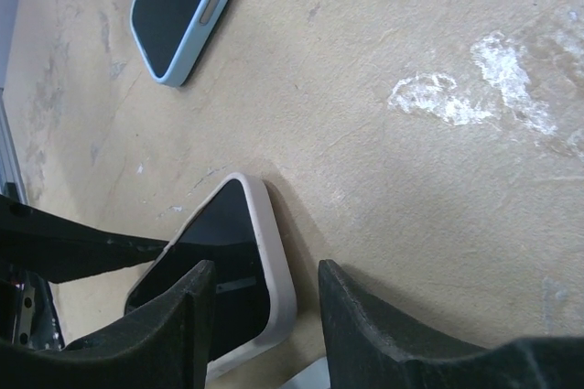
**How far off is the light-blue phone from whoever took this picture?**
210 mm.

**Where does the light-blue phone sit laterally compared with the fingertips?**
Left: 52 mm.

